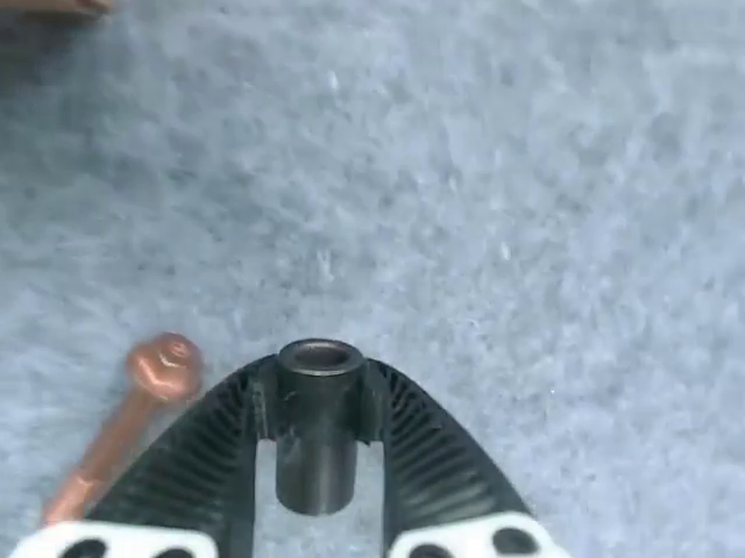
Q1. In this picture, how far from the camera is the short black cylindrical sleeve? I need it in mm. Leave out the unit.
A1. 116

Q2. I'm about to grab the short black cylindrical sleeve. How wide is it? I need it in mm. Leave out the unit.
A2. 18

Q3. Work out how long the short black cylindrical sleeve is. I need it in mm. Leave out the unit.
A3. 40

